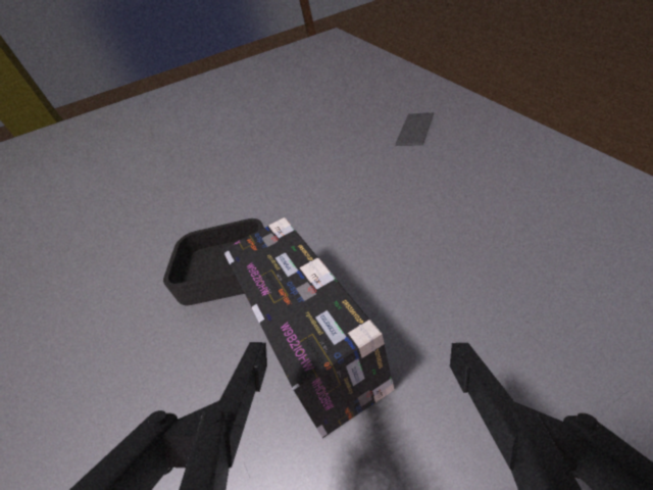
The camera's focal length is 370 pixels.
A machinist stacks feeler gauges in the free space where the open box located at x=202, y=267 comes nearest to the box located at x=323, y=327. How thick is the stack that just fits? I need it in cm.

1.0

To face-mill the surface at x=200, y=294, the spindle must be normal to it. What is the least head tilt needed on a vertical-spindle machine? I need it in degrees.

90

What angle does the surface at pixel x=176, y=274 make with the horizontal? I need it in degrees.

90

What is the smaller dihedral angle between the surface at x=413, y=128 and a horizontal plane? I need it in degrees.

0

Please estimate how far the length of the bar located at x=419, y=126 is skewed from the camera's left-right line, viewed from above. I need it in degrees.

69

